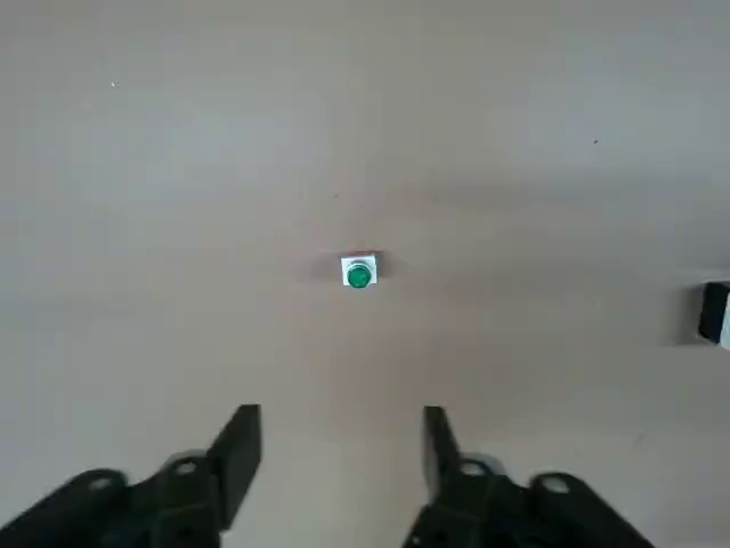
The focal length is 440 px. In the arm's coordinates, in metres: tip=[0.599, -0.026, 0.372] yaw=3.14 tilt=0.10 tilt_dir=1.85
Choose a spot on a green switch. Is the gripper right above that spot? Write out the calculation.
Green switch: at (357, 274)
Where the gripper would land: (356, 263)
Gap right in the image ≈ 0.001 m
Gap up in the image ≈ -0.010 m
Image right, in the arm's axes = (cos(yaw), sin(yaw)) = (cos(3.14), sin(3.14)) = (-1.000, 0.002)
Image up, in the arm's axes = (-sin(yaw), cos(yaw)) = (-0.002, -1.000)
Move = gap right · image right + gap up · image up = 0.001 · (-1.000, 0.002) + (-0.010) · (-0.002, -1.000) = (-0.001, 0.010) m
Goal = tip + move = (0.599, -0.026) + (-0.001, 0.010) = (0.598, -0.016) m
Length of the move = √((-0.001)² + 0.010²) = 0.010 m
Lined up (within 0.02 m)? 0.010 < 0.02, so yes
